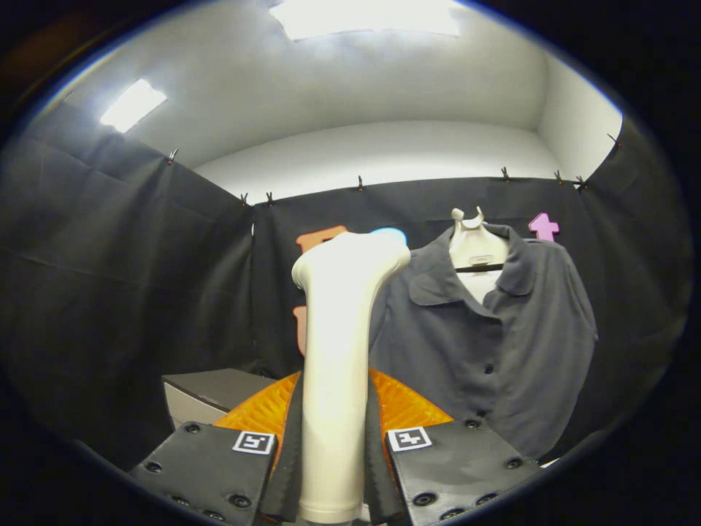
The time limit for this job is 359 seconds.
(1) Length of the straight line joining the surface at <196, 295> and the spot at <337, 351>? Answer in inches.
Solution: 39.9 inches
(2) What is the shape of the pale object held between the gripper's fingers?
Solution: It has a long, upright handle-like body with a wider head at the top, roughly resembling a letter T.
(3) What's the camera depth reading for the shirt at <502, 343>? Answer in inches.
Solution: 11.9 inches
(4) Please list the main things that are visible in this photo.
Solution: The photo shows a gripper, a cream-coloured handheld object, a dark collared garment on a stand or hanger, black curtains, clips, ceiling lights, a box-like object and some colourful shapes on the backdrop.
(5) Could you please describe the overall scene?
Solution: A gripper with orange parts holds a pale handheld object in front of a dark grey collared garment. Black curtains fastened with clips surround the area, and colourful shapes are partly visible behind the objects. Bright lights illuminate the white ceiling above.
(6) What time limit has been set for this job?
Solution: The time limit for this job is 359 seconds.
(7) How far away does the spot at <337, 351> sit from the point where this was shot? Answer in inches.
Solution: 4.5 inches
